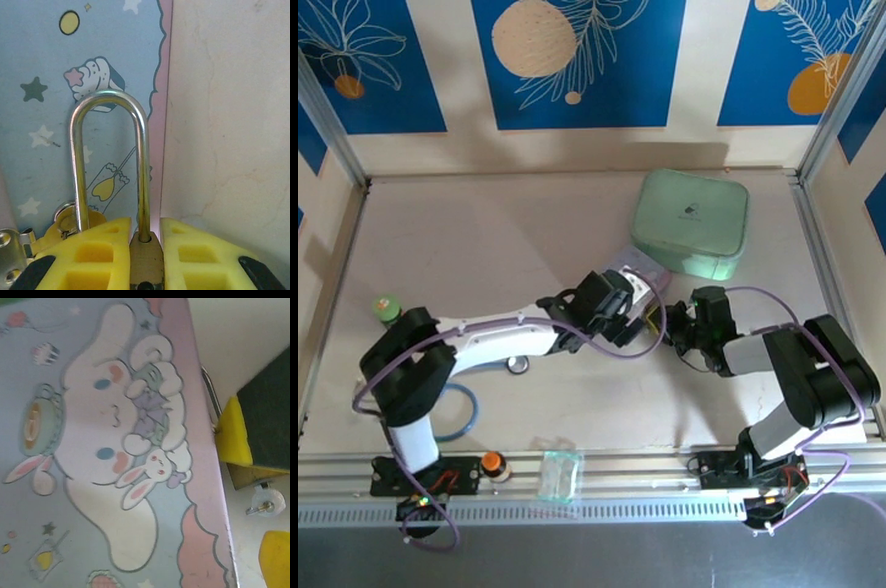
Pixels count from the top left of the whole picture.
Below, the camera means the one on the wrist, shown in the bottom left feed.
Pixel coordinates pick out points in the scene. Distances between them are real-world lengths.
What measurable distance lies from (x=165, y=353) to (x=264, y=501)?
0.347 ft

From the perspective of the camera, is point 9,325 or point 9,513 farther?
point 9,325

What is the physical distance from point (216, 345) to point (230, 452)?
10.4cm

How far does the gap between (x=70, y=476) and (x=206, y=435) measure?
0.061m

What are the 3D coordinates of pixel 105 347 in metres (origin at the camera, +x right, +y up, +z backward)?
(-0.020, 0.048, -0.142)

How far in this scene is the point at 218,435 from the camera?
0.527 feet

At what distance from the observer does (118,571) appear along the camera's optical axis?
0.366ft

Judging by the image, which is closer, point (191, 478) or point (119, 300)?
point (191, 478)

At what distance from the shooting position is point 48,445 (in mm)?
131

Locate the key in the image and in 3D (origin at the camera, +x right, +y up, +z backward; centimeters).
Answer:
(264, 502), at (6.9, -3.5, -17.8)

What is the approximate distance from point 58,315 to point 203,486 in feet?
0.391

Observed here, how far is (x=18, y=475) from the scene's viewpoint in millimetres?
129

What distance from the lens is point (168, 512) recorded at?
11.5 cm

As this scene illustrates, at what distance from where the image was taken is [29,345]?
0.151 meters

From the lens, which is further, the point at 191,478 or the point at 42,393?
the point at 42,393

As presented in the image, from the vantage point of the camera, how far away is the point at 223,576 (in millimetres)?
106

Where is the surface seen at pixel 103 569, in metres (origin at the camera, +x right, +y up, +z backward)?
(-0.016, -0.050, -0.112)

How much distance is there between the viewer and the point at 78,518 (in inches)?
4.72
